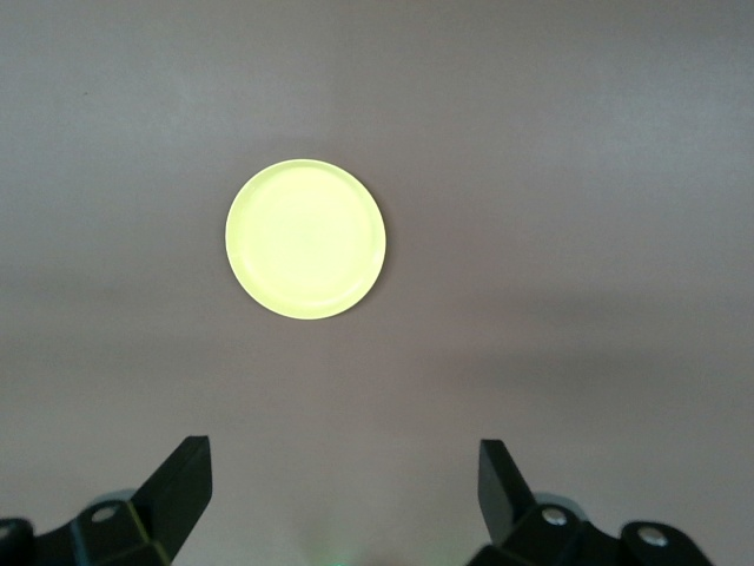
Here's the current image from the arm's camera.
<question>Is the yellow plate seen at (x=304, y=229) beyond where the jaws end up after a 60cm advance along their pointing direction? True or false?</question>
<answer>false</answer>
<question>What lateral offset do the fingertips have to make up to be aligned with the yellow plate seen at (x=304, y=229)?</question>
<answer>left 7.4cm</answer>
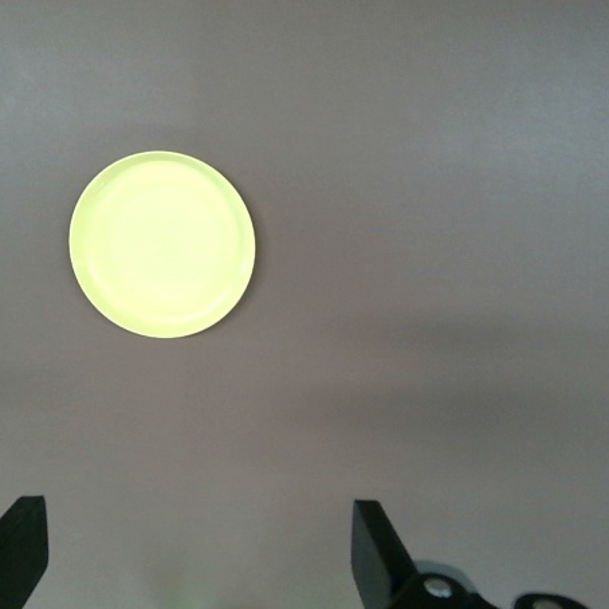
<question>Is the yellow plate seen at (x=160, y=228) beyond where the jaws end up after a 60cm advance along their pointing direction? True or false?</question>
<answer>false</answer>
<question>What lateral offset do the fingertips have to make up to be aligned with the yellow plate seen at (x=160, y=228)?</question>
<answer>left 6.6cm</answer>
